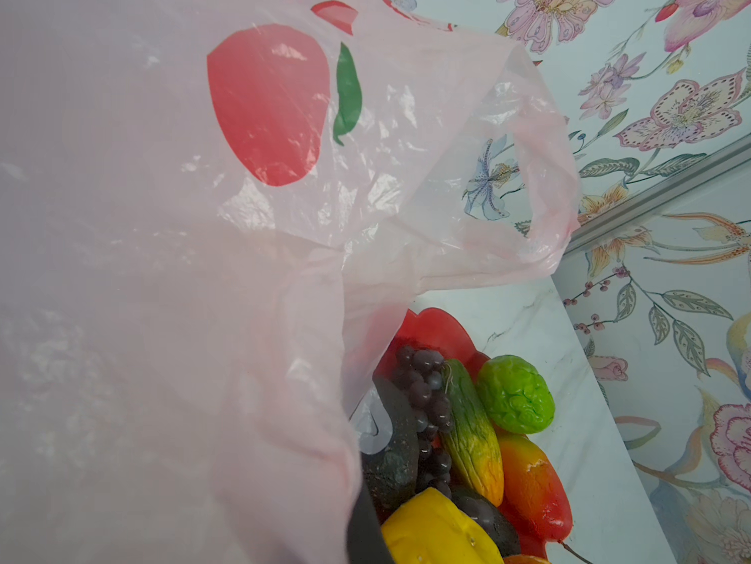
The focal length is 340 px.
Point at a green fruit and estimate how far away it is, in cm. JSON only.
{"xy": [511, 386], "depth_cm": 31.5}
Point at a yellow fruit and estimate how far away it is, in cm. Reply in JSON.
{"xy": [434, 537], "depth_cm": 18.8}
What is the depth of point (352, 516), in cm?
7.5
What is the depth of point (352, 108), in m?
0.115
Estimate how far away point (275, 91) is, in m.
0.106
